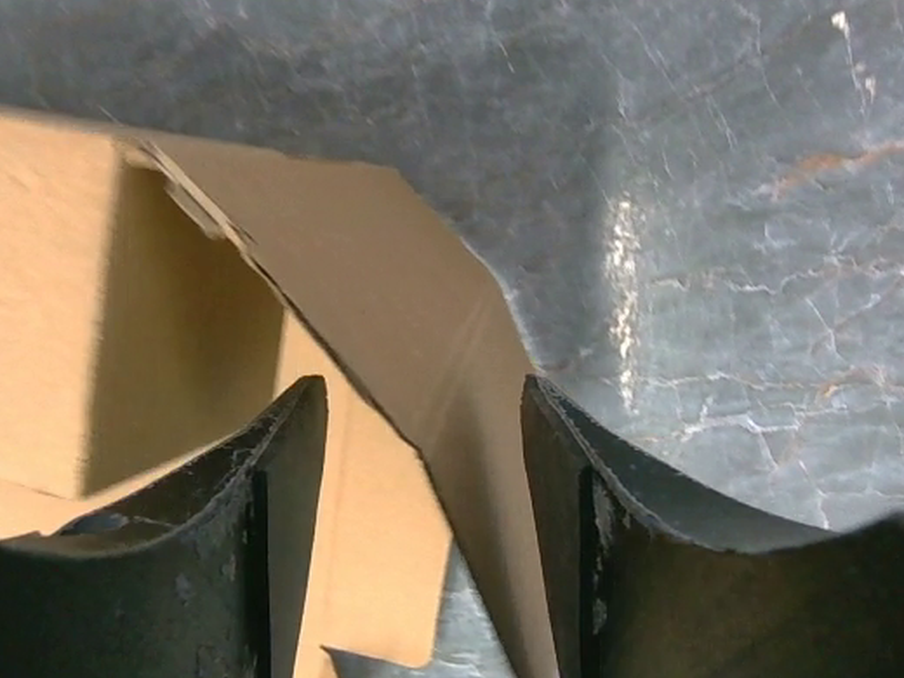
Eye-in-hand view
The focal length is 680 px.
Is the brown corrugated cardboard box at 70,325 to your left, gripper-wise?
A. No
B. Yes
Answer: B
